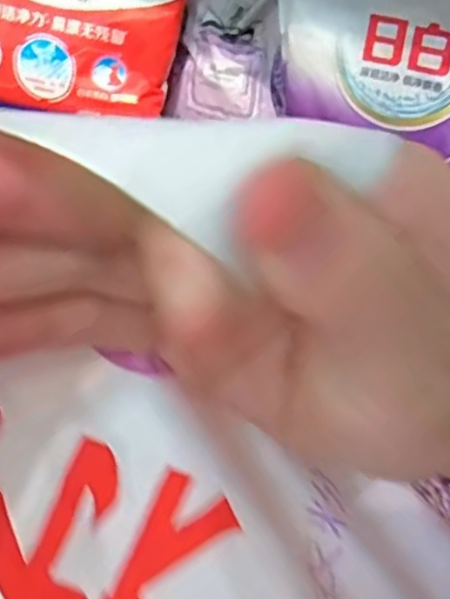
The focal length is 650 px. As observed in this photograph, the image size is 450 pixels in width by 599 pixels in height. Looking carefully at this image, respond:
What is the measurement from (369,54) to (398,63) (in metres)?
0.03

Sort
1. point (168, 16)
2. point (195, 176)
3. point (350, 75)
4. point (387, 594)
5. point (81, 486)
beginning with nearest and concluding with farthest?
point (195, 176)
point (81, 486)
point (387, 594)
point (350, 75)
point (168, 16)

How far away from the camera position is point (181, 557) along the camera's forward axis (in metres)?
0.14

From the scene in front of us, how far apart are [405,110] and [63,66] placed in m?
0.35

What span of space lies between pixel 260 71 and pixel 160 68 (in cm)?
10.9

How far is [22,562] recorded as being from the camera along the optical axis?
0.12 metres

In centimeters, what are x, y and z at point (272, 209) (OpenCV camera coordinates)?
(0.7, -1.3, 9.2)

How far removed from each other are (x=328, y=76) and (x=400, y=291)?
56.9cm

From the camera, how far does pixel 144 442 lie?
135mm

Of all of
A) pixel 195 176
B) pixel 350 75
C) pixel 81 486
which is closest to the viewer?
pixel 195 176

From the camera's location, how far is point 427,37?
56.5cm

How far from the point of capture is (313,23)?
612 mm

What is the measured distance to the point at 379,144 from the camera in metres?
0.10

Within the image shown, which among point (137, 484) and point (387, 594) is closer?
point (137, 484)

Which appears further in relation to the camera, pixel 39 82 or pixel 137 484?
pixel 39 82

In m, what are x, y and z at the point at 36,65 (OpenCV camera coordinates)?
(-0.197, -0.246, 0.695)

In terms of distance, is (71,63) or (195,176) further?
(71,63)

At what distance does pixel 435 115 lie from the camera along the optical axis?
1.928 feet

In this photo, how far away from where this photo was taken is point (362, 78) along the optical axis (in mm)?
607

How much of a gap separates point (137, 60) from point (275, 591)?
2.097ft

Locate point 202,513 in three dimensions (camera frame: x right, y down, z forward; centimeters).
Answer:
(-0.5, 4.6, 14.0)

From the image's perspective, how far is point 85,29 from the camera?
0.68 m
